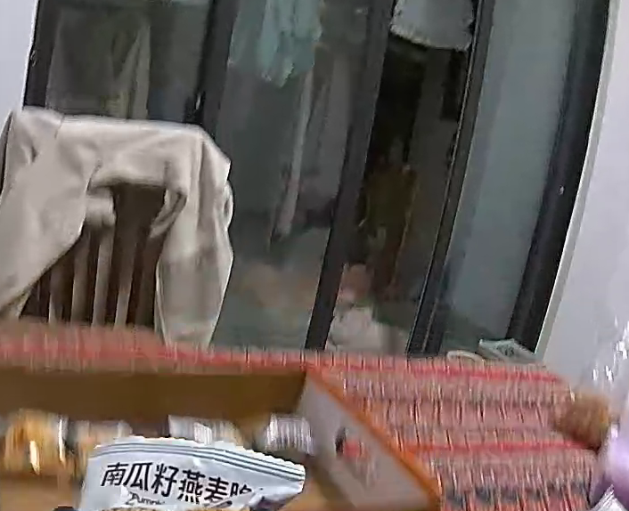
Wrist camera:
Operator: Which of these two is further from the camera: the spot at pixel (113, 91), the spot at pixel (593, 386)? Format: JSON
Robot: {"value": "spot at pixel (113, 91)"}
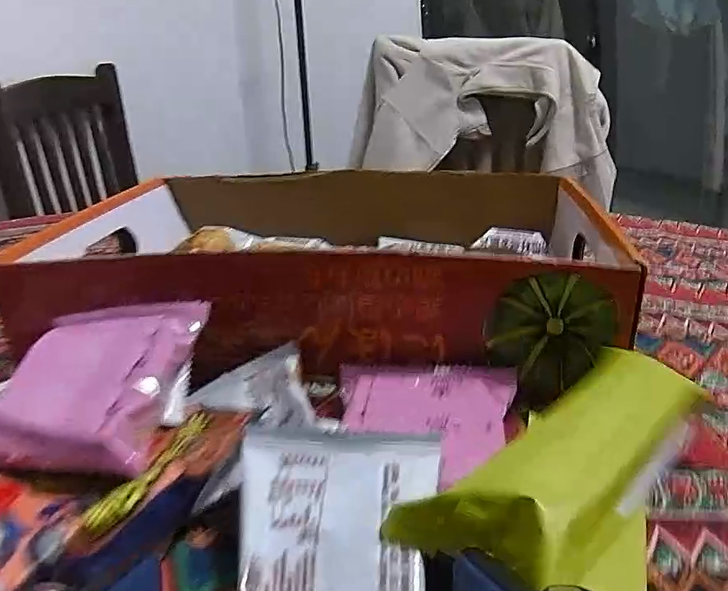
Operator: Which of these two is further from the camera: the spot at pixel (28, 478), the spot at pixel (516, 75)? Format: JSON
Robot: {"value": "spot at pixel (516, 75)"}
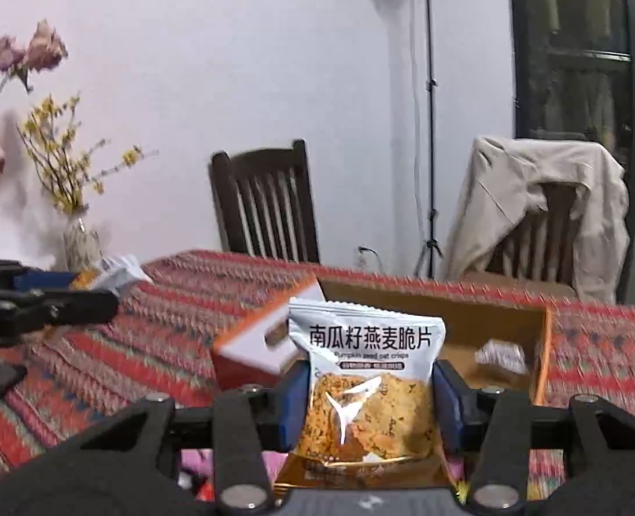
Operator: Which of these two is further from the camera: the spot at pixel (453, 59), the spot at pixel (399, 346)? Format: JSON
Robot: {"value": "spot at pixel (453, 59)"}
